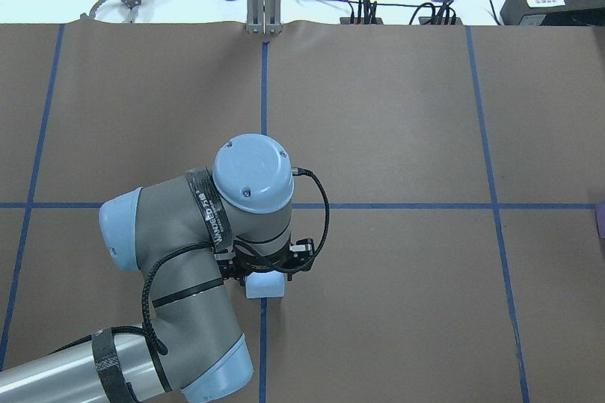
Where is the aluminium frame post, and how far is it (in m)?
(263, 16), 0.992 m
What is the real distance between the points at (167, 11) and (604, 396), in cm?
115.3
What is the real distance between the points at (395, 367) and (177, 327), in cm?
42.1
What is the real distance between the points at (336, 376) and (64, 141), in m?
0.630
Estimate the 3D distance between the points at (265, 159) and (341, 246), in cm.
40.5
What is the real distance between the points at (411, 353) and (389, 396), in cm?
7.7
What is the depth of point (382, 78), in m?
0.995
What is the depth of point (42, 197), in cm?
89.8
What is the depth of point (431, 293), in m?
0.849
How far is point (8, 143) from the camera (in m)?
0.937
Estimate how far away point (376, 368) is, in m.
0.801
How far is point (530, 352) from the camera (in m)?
0.817
